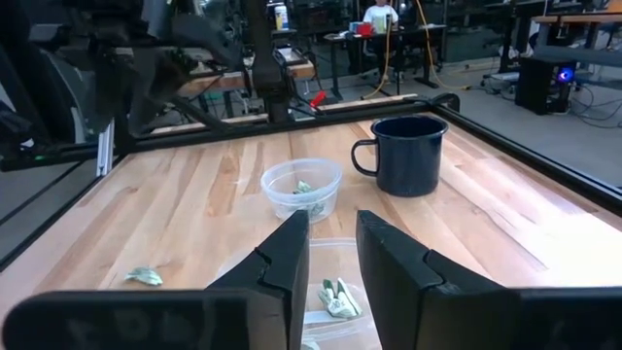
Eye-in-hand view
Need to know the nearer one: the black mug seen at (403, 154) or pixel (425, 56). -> the black mug seen at (403, 154)
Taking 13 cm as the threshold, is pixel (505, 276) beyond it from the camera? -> yes
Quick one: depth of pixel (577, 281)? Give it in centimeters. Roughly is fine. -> 28 cm
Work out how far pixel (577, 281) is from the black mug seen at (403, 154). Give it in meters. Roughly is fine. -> 0.21 m
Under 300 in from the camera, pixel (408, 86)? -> yes
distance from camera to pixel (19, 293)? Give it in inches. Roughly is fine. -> 14 in
